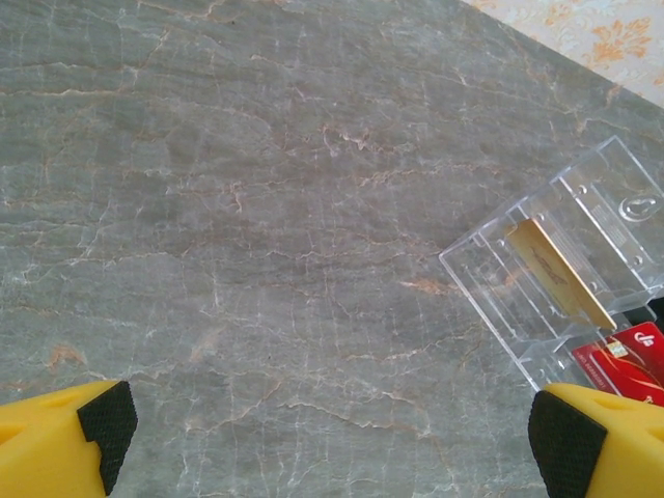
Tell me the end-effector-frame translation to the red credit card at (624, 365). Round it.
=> The hand-frame displacement from the fingertips to the red credit card at (624, 365) is 20 cm to the right, 12 cm down and 15 cm forward.
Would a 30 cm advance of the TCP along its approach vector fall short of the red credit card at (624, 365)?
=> no
